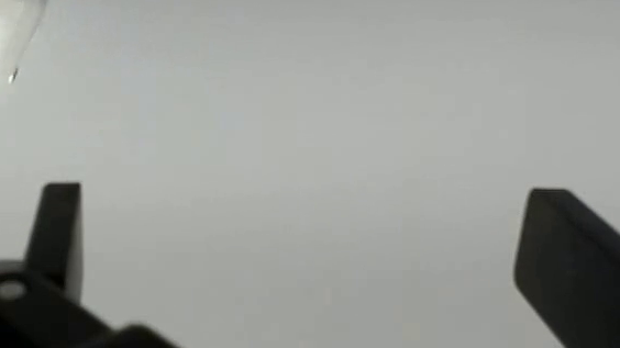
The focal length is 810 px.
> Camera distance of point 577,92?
14.0 in.
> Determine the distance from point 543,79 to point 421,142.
2.1 in.
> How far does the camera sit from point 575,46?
13.5 in.
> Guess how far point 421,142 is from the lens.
14.2 in.
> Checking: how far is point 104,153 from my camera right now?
13.4 in.
